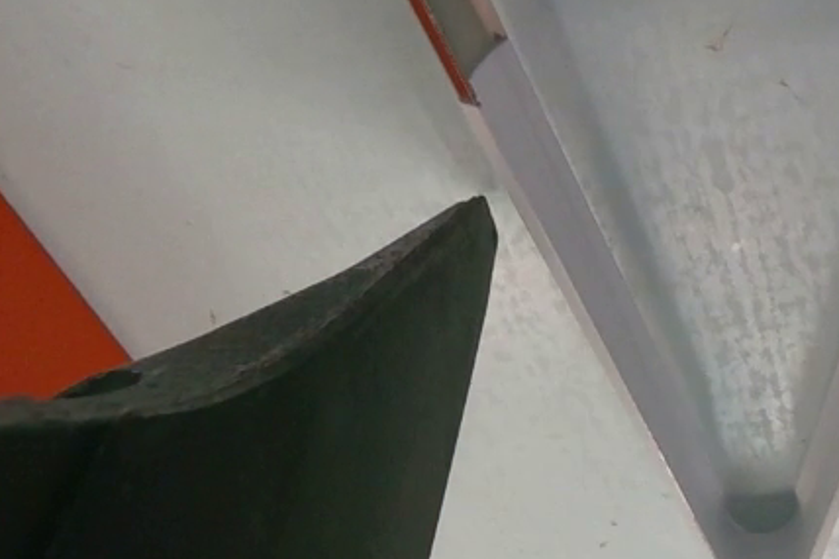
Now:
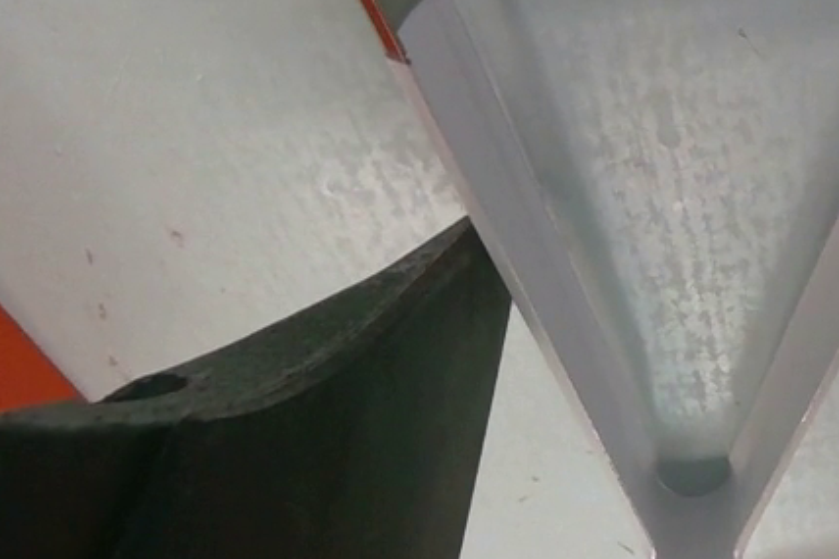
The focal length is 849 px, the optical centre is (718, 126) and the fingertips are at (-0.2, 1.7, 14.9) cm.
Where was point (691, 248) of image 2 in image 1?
[750, 287]
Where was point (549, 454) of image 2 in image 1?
[626, 497]
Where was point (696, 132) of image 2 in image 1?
[748, 176]
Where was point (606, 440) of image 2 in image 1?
[680, 480]
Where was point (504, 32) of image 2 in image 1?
[571, 94]
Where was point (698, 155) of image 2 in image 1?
[752, 198]
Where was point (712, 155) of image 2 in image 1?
[764, 198]
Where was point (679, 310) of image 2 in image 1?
[742, 349]
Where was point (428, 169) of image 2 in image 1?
[507, 223]
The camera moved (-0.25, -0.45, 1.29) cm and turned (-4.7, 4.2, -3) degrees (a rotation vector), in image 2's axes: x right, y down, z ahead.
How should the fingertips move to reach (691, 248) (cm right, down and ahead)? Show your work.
Same point in image 1: (750, 287)
Lens distortion: small
Without the rotation = (750, 287) rotated by (4.7, -4.2, 3) degrees = (681, 216)
Disparity in y = 216 - 248 = -32 px
Pixels from centre = 216 - 126 = 90 px
Depth = (focal length × move down - pixels from centre × move ahead) / disparity = (849 × (-0.45) - 90 × 1.29) / (-32) = (-382.05 - 116.1) / (-32) = -498.15 / (-32) = 15.6 cm
Right of the camera = (x - centre x) × depth / focal length = (691 - 718) × 15.6 / 849 = -0.5 cm
Down from the camera = (y - centre y) × depth / focal length = (248 - 126) × 15.6 / 849 = 2.2 cm
From the fingertips = (right, down, depth) - fingertips = (-0.5, 2.2, 15.6) - (-0.2, 1.7, 14.9) = (-0.3, 0.5, 0.7) cm
Between the fingers? yes
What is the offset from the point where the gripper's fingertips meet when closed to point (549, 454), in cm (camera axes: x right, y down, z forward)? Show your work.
Same point in image 1: (626, 497)
Lens distortion: small
Without the rotation = (626, 497) rotated by (4.7, -4.2, 3) degrees = (549, 414)
Disparity in y = 414 - 454 = -40 px
Pixels from centre = 414 - 126 = 288 px
Depth = (focal length × move down - pixels from centre × move ahead) / disparity = (849 × (-0.45) - 288 × 1.29) / (-40) = (-382.05 - 371.52) / (-40) = -753.57 / (-40) = 18.8 cm
Right of the camera = (x - centre x) × depth / focal length = (549 - 718) × 18.8 / 849 = -3.7 cm
Down from the camera = (y - centre y) × depth / focal length = (454 - 126) × 18.8 / 849 = 7.3 cm
From the fingertips = (right, down, depth) - fingertips = (-3.7, 7.3, 18.8) - (-0.2, 1.7, 14.9) = (-3.5, 5.6, 3.9) cm
Between the fingers? no
